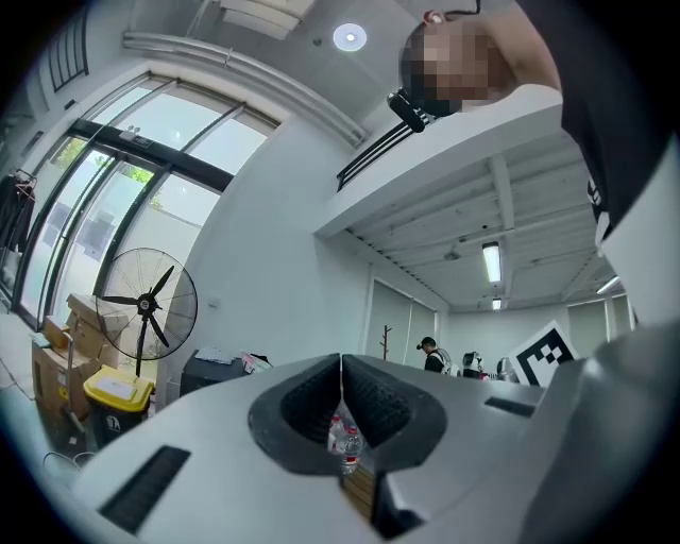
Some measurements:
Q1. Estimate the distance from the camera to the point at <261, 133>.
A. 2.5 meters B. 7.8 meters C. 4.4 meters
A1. A

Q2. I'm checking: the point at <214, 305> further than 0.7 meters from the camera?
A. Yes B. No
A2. A

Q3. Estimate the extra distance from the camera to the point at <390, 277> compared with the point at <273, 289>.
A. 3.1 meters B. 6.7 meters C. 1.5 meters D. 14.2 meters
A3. C

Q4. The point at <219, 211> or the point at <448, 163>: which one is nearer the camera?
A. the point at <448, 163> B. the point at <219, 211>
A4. A

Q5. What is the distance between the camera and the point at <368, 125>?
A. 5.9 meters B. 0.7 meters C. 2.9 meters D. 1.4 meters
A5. C

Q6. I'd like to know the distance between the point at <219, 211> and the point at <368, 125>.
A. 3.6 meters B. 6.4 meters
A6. A

